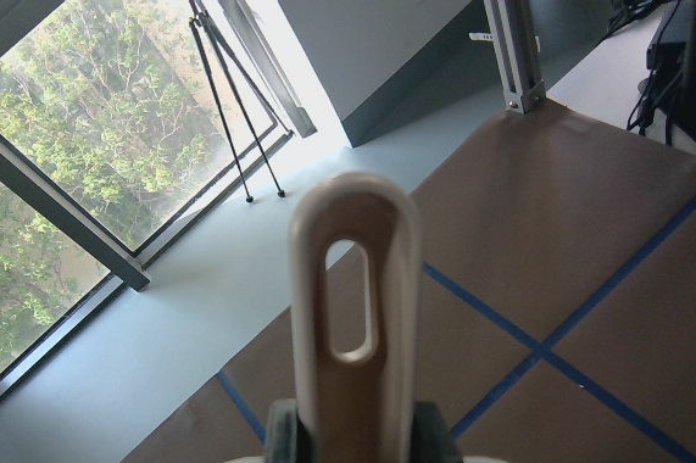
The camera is 0.47 metres above the tabletop.
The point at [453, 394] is 0.00 metres above the tabletop.
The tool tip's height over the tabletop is 0.33 metres.
